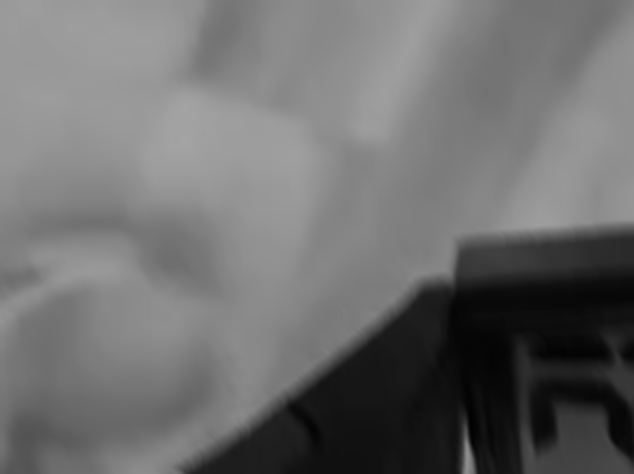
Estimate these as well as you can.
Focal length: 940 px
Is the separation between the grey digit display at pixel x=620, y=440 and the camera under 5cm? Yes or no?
no
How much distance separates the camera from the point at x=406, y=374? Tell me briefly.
8.2cm or so.
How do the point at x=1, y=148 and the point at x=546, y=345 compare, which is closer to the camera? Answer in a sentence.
The point at x=546, y=345 is in front.
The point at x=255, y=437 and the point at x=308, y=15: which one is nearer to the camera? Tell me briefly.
Should be the point at x=255, y=437.
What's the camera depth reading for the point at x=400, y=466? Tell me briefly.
Close to 7.2cm.
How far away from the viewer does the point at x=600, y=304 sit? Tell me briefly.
Roughly 8.4cm.
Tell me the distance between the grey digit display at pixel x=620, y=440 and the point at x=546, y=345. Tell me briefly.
About 1.3cm.
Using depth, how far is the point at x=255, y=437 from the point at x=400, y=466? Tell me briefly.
About 1.1cm apart.
